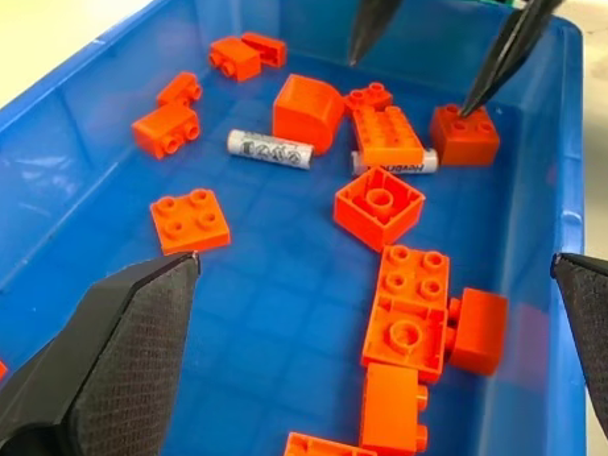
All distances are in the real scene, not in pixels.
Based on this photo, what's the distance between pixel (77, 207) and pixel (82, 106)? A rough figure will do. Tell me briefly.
About 48 mm.
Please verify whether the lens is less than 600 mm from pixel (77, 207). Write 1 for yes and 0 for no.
1
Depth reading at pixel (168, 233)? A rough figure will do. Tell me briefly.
The camera is 232 mm from pixel (168, 233).
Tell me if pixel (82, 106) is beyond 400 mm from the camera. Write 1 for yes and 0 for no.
0
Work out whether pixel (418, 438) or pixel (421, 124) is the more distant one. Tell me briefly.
Pixel (421, 124) is further.
